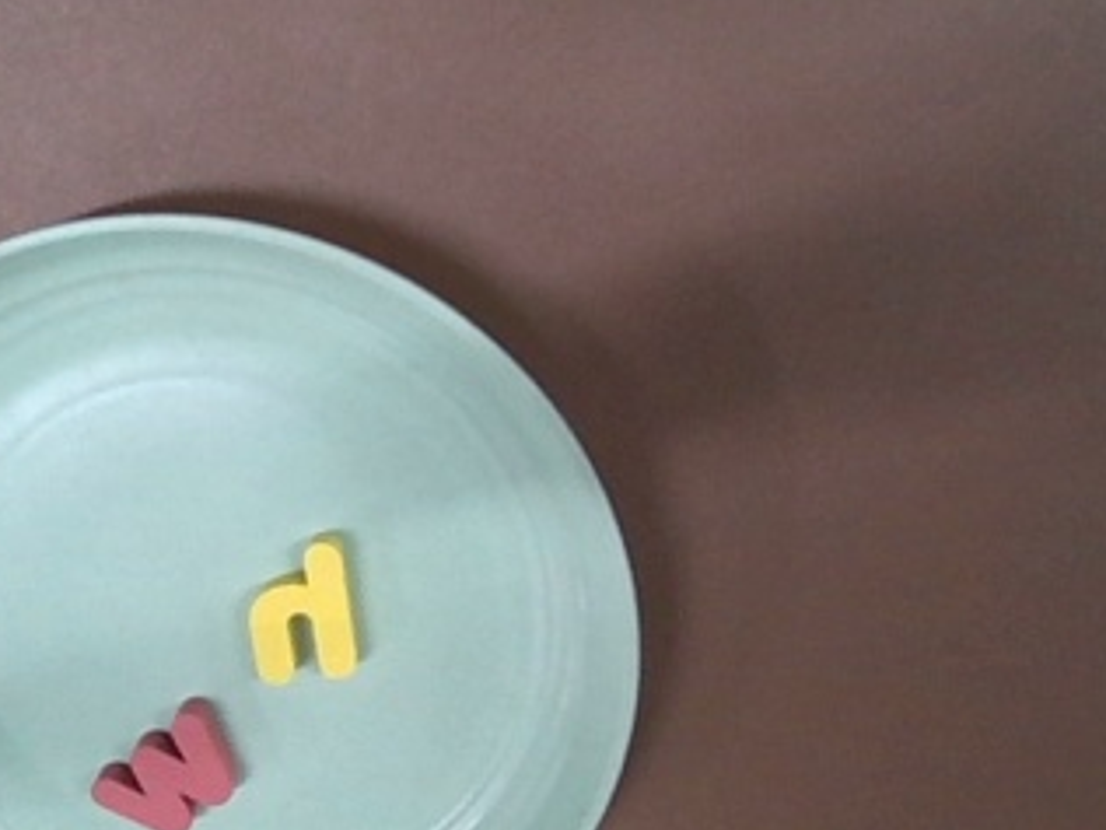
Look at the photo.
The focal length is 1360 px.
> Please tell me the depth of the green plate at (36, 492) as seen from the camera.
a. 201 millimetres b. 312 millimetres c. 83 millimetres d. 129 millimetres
b
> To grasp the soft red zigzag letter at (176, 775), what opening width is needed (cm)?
2.2 centimetres
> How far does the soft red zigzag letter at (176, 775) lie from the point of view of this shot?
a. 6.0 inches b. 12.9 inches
b
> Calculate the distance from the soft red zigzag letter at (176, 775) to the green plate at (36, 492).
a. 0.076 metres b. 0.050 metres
a
